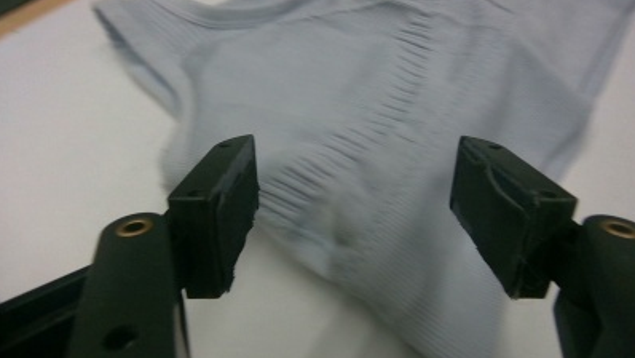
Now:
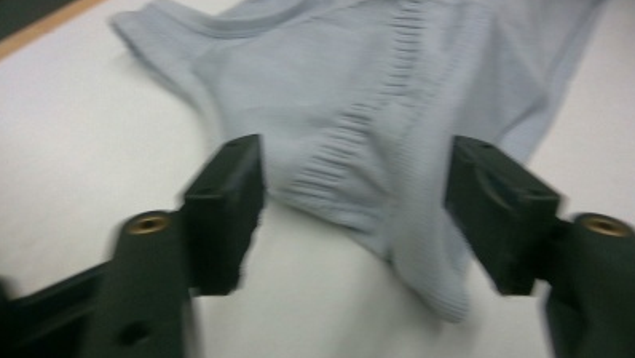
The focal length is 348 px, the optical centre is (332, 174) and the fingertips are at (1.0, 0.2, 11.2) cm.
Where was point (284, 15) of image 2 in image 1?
[283, 6]
